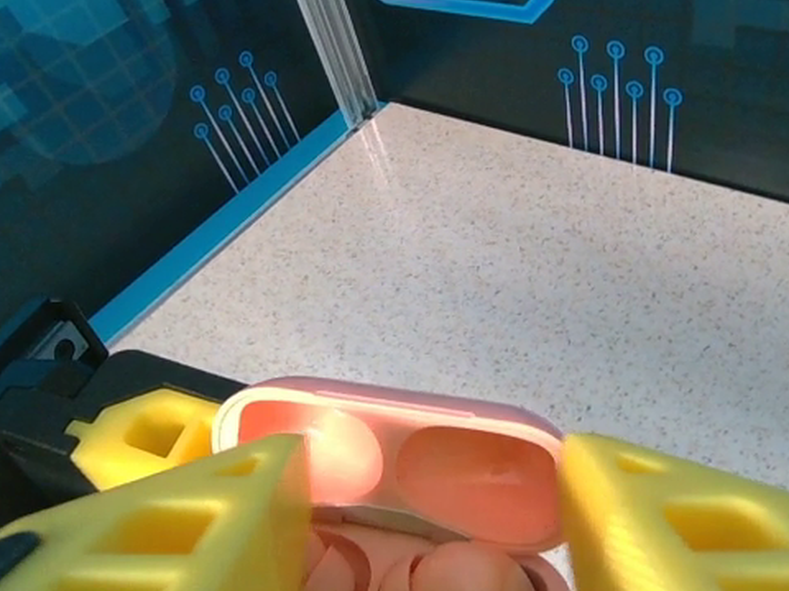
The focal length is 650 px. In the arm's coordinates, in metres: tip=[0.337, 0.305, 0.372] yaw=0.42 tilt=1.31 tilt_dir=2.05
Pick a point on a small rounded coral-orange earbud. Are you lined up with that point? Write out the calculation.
Small rounded coral-orange earbud: at (464, 577)
Spot straight below the gripper: (461, 525)
Gap right in the image ≈ 0.000 m
Gap up in the image ≈ -0.008 m
Image right, in the arm's axes = (cos(yaw), sin(yaw)) = (cos(0.42), sin(0.42)) = (0.913, 0.408)
Image up, in the arm's axes = (-sin(yaw), cos(yaw)) = (-0.408, 0.913)
Move = gap right × image right + gap up × image up = 0.000 × (0.913, 0.408) + (-0.008) × (-0.408, 0.913) = (0.003, -0.007) m
New position = tip + move = (0.337, 0.305) + (0.003, -0.007) = (0.340, 0.298) m
Distance to move = √(0.003² + (-0.007)²) = 0.008 m
Lined up (within 0.02 m)? 0.008 < 0.02, so yes
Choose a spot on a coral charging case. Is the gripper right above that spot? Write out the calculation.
Coral charging case: at (413, 470)
Spot straight below the gripper: (461, 525)
Gap right in the image ≈ -0.007 m
Gap up in the image ≈ 0.007 m
Image right, in the arm's axes = (cos(yaw), sin(yaw)) = (cos(0.42), sin(0.42)) = (0.913, 0.408)
Image up, in the arm's axes = (-sin(yaw), cos(yaw)) = (-0.408, 0.913)
Move = gap right × image right + gap up × image up = -0.007 × (0.913, 0.408) + 0.007 × (-0.408, 0.913) = (-0.009, 0.004) m
New position = tip + move = (0.337, 0.305) + (-0.009, 0.004) = (0.328, 0.309) m
Distance to move = √((-0.009)² + 0.004²) = 0.010 m
Lined up (within 0.02 m)? 0.010 < 0.02, so yes
